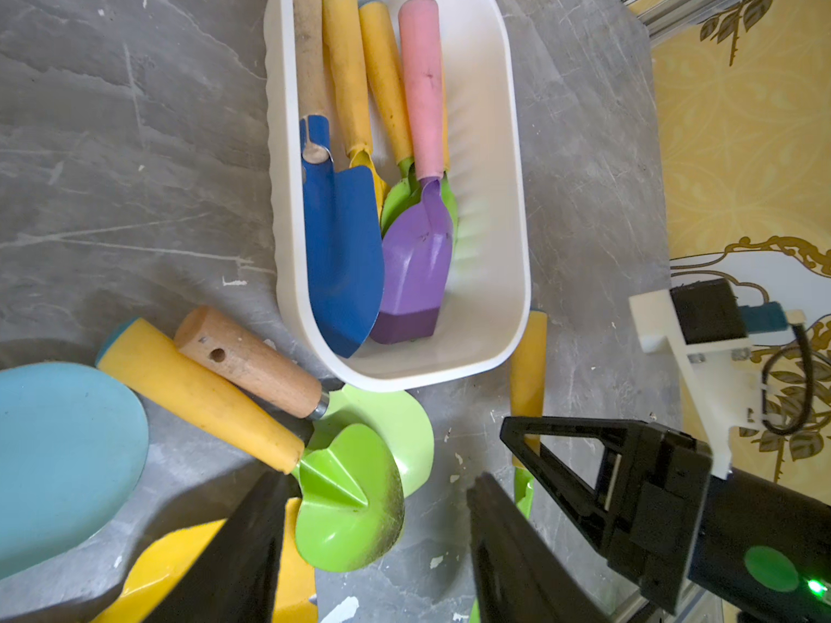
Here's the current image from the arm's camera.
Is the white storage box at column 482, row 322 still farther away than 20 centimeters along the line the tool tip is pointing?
Nope
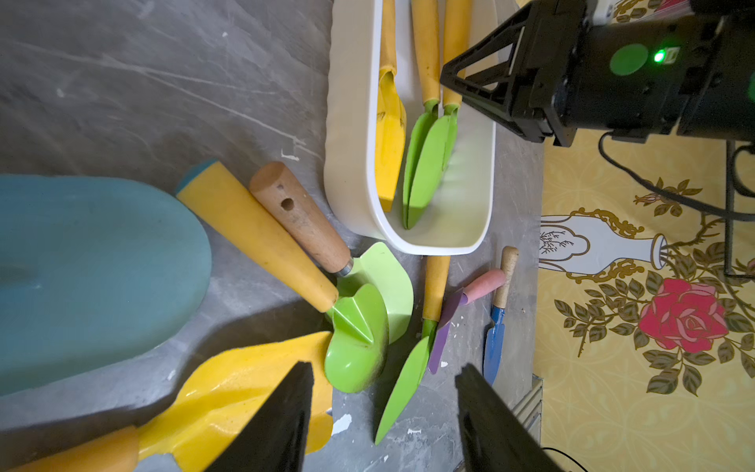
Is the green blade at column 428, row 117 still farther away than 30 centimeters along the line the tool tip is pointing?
Nope
